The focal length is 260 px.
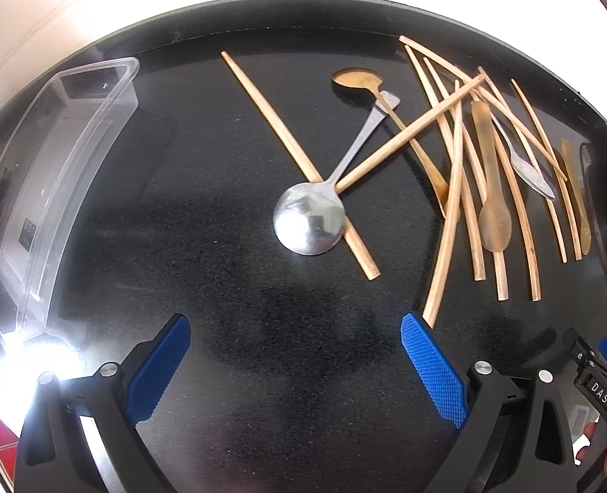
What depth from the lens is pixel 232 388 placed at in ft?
0.471

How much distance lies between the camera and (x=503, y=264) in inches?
6.22

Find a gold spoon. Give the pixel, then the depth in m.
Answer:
(356, 78), 0.201 m

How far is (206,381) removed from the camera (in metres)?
0.144

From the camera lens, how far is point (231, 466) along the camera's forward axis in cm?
13.0

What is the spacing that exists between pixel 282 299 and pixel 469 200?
15.7 cm

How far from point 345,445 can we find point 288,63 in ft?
1.048

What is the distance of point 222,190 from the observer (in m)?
0.173

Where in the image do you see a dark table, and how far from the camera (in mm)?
(216, 204), 170 mm

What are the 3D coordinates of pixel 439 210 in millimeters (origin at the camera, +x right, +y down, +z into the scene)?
(101, -26, 174)

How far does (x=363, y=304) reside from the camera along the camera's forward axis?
0.158 m

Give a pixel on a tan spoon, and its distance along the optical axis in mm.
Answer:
(492,204), 164 mm

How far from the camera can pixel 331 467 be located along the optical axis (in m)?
0.130

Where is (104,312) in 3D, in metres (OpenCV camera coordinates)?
(-0.153, 0.052, 0.153)

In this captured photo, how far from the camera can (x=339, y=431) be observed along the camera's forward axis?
0.137 metres

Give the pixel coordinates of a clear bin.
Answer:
(55,171)

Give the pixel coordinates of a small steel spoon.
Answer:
(533, 179)

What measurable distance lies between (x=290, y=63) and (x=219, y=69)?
2.80 inches

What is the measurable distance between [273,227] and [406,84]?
190 millimetres
